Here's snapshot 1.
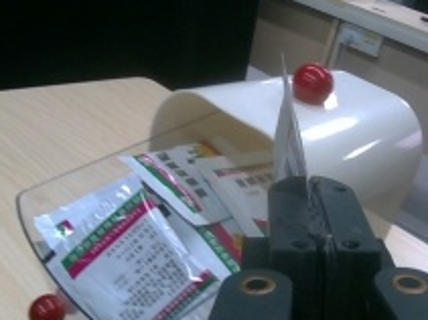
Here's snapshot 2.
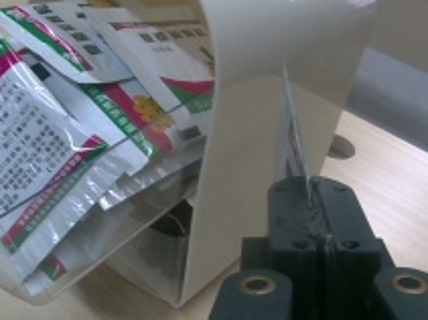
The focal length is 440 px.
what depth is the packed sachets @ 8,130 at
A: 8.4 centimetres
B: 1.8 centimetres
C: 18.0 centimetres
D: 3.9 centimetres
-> C
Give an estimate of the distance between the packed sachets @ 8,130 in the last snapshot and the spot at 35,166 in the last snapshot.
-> 1.8 centimetres
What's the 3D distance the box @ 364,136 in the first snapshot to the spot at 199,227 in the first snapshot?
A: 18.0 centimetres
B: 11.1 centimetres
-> B
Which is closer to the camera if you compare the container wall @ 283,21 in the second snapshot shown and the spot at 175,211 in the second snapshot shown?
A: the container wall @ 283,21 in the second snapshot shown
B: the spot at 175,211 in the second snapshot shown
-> A
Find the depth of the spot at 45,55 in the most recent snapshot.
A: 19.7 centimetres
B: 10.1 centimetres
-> A
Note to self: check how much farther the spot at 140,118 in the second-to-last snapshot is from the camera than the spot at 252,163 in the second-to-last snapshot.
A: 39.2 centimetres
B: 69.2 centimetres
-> A
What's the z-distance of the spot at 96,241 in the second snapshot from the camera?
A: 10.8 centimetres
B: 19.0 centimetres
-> B
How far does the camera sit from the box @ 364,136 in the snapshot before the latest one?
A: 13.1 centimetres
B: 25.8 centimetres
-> B
